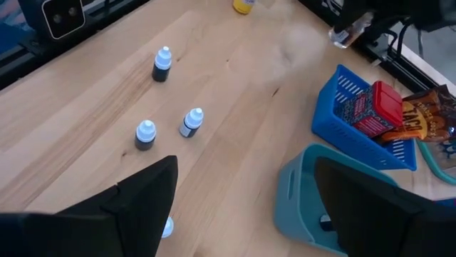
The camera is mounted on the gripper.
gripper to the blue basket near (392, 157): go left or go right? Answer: Right.
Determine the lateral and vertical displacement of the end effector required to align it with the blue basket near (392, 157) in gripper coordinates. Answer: 20.7 centimeters right / 8.8 centimeters down.
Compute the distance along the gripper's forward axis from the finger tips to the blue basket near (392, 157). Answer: 17.3 centimeters.
